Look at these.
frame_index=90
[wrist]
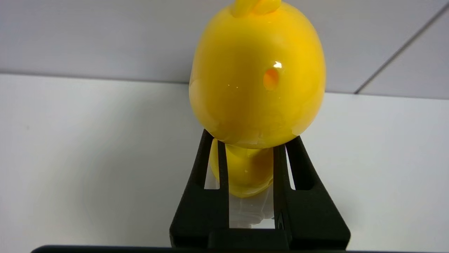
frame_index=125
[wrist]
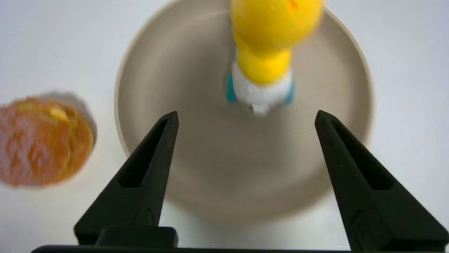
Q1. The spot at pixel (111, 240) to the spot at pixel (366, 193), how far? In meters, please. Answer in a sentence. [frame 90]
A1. It's about 0.218m.

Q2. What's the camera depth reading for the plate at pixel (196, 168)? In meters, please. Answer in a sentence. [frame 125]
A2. It's roughly 0.209m from the lens.

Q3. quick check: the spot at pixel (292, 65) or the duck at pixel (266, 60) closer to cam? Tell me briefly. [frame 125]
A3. Should be the duck at pixel (266, 60).

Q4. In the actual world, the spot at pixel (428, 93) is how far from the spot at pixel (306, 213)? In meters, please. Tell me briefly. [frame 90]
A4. Looks like 0.241m.

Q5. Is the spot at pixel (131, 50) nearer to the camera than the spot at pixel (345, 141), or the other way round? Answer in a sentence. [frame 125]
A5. The nearer one is the spot at pixel (345, 141).

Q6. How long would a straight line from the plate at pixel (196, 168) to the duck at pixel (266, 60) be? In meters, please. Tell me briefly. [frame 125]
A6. Roughly 0.114m in a straight line.

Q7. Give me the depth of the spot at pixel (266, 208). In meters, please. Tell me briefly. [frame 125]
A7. 0.191m, roughly.

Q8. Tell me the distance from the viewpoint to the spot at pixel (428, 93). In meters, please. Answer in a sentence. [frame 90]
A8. It's roughly 0.228m from the lens.

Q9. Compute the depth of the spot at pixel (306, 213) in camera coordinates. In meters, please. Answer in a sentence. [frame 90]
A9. It's roughly 0.078m from the lens.

